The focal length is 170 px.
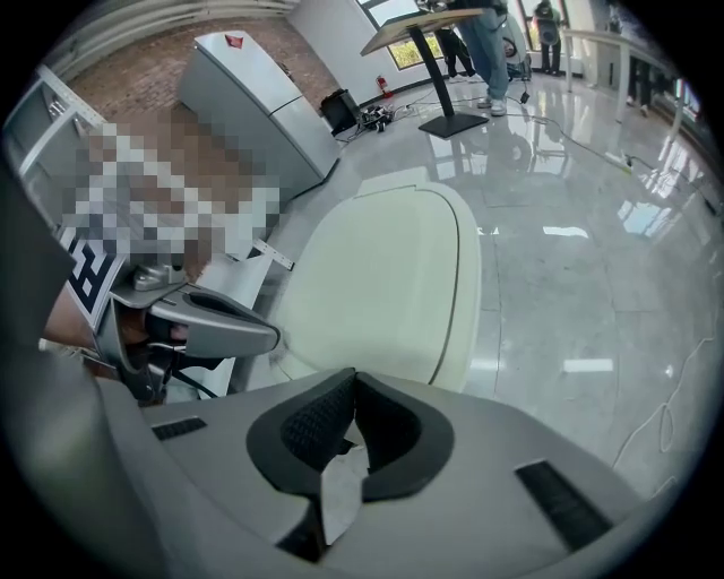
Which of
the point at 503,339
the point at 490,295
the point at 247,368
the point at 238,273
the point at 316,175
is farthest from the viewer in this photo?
the point at 316,175

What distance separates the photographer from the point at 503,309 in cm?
38.5

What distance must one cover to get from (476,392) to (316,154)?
1.66 metres

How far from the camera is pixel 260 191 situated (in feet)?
4.33

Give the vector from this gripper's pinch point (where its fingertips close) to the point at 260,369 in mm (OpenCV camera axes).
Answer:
(-502, 369, 668)

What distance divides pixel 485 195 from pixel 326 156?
1271 mm

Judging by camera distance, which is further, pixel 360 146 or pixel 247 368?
pixel 360 146

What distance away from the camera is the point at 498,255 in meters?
0.44

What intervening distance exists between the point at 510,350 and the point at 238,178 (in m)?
1.97

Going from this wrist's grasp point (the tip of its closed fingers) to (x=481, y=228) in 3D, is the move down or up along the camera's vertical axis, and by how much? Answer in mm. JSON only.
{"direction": "up", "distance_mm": 262}

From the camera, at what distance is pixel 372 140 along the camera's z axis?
1.26 meters

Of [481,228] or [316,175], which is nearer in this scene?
[481,228]

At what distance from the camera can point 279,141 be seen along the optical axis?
94.3 centimetres

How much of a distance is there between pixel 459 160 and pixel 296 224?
1.14m

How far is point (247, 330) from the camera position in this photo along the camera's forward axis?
12.2cm

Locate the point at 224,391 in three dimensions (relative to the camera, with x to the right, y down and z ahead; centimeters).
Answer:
(-65.4, 50.7, 63.2)

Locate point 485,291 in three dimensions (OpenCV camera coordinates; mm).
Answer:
(374, 7, 429)

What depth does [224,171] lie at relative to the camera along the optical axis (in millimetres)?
1017

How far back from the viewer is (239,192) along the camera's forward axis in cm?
116.0

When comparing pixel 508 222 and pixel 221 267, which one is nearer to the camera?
pixel 508 222

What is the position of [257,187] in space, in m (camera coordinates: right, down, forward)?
(-0.918, -0.932, 1.289)

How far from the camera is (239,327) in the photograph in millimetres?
117

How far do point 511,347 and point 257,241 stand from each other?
3.543ft

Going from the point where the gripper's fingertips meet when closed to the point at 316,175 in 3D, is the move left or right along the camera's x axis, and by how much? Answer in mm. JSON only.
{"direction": "left", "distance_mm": 331}

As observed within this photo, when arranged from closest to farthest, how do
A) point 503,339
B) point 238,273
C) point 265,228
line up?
point 503,339, point 238,273, point 265,228

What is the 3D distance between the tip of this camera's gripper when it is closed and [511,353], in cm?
47.7

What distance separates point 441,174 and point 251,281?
1090 millimetres
